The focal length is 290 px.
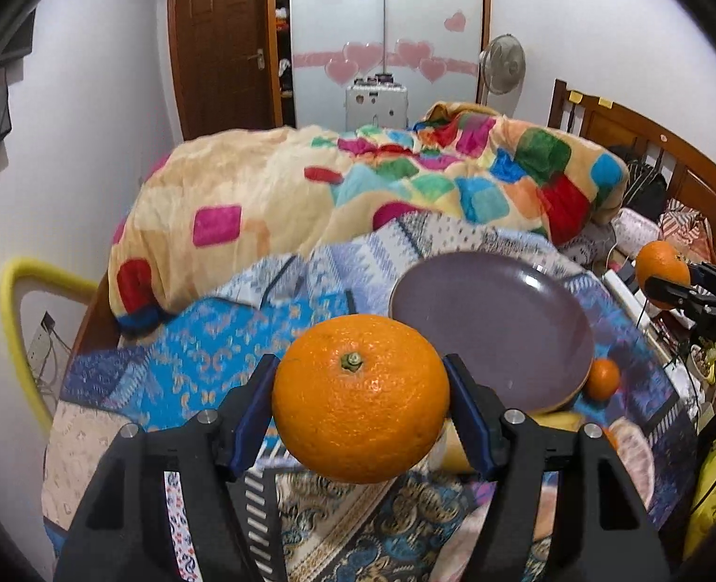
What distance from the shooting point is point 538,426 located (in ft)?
0.204

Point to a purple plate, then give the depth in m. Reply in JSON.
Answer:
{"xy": [493, 320], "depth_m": 0.245}

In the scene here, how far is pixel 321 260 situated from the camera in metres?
0.397

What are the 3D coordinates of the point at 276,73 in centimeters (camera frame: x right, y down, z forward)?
(-52.4, -136.8, 138.8)

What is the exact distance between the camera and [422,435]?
0.255 ft

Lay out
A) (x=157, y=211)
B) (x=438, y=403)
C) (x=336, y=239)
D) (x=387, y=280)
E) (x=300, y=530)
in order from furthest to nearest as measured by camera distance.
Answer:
(x=157, y=211), (x=336, y=239), (x=387, y=280), (x=300, y=530), (x=438, y=403)

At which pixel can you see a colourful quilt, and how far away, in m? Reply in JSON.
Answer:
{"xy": [361, 193], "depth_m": 0.442}

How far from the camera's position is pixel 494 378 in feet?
0.657

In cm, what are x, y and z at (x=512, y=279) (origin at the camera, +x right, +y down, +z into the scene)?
(16.4, -1.1, 27.6)

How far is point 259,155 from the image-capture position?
2.104 feet

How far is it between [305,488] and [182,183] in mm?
586

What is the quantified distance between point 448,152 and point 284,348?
0.871 m

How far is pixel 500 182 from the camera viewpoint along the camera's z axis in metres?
0.560

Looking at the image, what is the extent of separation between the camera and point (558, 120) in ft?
3.695

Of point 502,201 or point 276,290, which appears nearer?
point 276,290

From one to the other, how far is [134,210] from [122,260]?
0.115 metres

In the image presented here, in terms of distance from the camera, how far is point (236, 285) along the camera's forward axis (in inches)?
13.49

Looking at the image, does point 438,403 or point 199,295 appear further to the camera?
point 199,295

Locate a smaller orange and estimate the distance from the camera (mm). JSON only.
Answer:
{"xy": [601, 379], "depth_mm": 165}

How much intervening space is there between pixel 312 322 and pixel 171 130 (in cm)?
269.4
